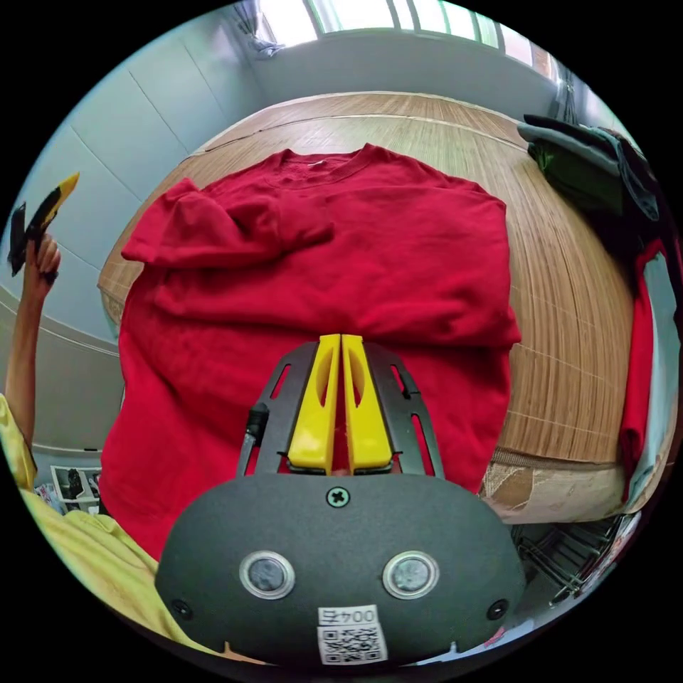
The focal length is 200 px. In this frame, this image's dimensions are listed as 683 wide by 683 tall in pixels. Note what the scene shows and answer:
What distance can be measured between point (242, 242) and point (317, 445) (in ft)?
0.864

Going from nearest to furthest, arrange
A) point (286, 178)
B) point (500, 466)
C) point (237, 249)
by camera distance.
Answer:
point (500, 466), point (237, 249), point (286, 178)

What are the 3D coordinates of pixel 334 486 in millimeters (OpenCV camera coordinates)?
(-3, 39, 47)

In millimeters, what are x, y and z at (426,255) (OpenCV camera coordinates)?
(97, -110, 210)

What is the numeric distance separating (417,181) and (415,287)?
0.227m

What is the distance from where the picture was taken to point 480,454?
0.478 feet

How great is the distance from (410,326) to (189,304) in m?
0.306

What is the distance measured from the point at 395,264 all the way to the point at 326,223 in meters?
0.112

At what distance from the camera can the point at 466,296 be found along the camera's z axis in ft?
0.546

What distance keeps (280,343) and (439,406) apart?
0.177 m

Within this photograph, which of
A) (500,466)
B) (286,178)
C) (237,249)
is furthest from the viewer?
(286,178)

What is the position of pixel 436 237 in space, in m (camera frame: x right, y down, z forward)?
(0.115, -0.137, 0.211)

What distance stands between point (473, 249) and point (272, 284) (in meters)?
0.247

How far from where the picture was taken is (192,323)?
0.812 feet

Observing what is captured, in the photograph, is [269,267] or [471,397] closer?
[471,397]

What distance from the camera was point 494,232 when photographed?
18.3 centimetres

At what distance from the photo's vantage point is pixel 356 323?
0.201 m

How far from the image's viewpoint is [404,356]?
0.188 m

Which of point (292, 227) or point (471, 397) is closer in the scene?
point (471, 397)

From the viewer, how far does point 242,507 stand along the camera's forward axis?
4.0cm

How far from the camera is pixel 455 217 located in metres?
0.211

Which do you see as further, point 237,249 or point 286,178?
point 286,178

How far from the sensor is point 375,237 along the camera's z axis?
23.7 cm
